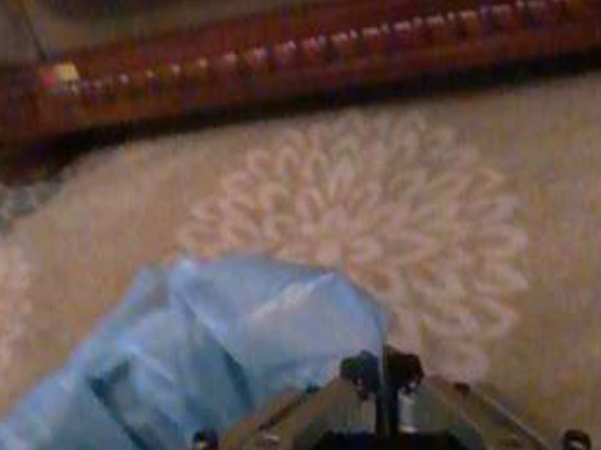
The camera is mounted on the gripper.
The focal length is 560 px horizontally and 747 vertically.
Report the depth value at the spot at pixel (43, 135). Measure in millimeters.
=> ~856 millimeters
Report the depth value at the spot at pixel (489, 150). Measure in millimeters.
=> ~694 millimeters
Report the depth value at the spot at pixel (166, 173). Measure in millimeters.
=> ~862 millimeters
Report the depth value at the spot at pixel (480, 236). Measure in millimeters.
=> ~616 millimeters
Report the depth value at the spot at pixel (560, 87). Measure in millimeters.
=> ~728 millimeters
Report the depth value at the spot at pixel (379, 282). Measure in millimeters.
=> ~614 millimeters
